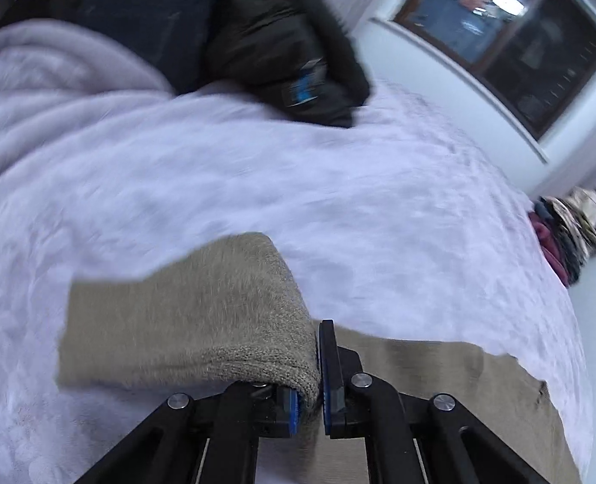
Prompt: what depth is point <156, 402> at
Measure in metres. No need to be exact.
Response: I'd say 0.12 m.

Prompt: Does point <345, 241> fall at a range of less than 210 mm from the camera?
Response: nope

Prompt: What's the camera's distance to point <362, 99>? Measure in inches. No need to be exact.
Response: It's roughly 17 in from the lens.

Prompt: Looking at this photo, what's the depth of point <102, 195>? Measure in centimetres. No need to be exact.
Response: I'd estimate 20 cm.

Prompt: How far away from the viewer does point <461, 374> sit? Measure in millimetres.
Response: Close to 224 mm.

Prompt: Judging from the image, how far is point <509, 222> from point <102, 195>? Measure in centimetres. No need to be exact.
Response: My estimate is 88 cm.

